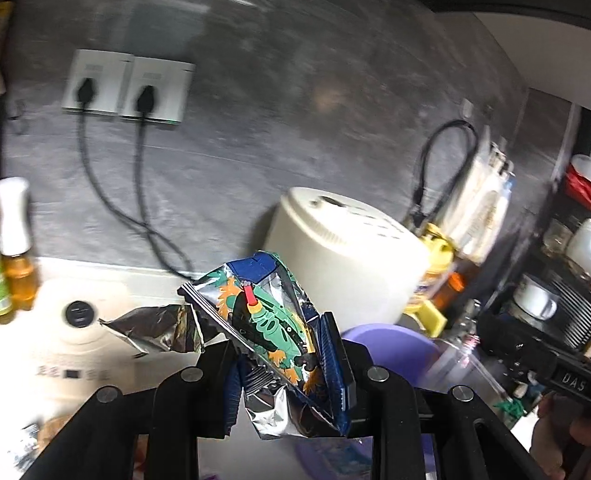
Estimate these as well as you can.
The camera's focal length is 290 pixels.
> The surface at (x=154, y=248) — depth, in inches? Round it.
Measured from the camera, the surface at (x=154, y=248) is 17 in away.
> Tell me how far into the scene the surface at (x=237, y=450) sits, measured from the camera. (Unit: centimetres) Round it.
From where the picture was taken, the surface at (x=237, y=450) is about 28 cm away.
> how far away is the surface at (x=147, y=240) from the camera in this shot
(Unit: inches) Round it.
The surface at (x=147, y=240) appears at a camera distance of 17 in.
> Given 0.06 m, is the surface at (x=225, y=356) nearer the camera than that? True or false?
False
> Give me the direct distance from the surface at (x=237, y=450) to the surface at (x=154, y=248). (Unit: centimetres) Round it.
Between the surface at (x=237, y=450) and the surface at (x=154, y=248), the distance is 34 cm.
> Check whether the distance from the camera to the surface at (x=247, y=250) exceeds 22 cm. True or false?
True
